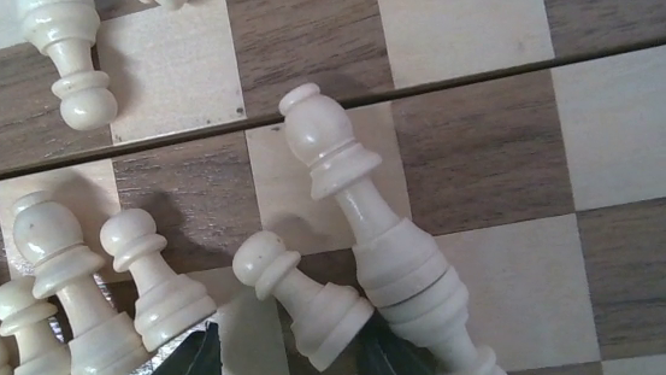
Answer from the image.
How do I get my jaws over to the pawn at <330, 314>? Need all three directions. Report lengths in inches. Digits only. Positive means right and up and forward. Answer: 0.3, 0.5, -0.1
